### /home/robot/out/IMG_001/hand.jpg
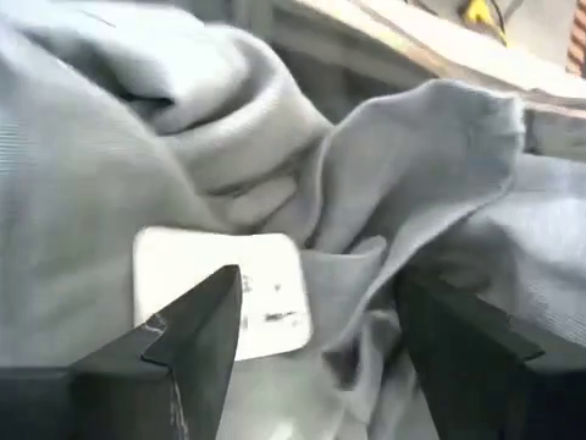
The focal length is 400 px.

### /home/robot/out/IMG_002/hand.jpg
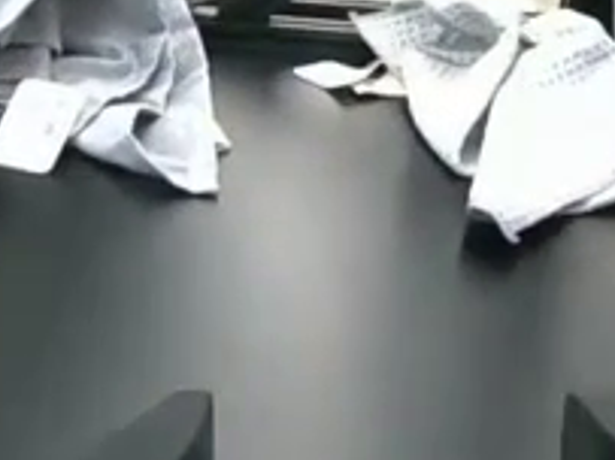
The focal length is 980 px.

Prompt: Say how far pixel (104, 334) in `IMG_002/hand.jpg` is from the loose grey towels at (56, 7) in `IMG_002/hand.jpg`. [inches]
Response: The distance is about 9.1 inches.

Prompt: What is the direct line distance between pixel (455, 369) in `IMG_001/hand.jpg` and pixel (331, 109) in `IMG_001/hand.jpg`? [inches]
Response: ~4.5 inches

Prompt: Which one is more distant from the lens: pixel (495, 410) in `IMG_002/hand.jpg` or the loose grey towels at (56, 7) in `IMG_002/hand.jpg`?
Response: The more distant is the loose grey towels at (56, 7) in `IMG_002/hand.jpg`.

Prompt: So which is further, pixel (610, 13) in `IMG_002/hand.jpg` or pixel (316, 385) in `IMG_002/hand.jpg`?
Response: pixel (610, 13) in `IMG_002/hand.jpg`

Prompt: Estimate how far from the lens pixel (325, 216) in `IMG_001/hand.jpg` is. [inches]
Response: Looks like 5.2 inches.

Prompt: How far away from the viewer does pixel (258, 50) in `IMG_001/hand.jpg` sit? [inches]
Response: It's about 5.0 inches away.

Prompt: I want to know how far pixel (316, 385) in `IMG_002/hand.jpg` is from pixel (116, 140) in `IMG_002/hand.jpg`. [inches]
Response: Best guess: 7.2 inches.

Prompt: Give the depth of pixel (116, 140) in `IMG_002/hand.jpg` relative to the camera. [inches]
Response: Roughly 18.7 inches.

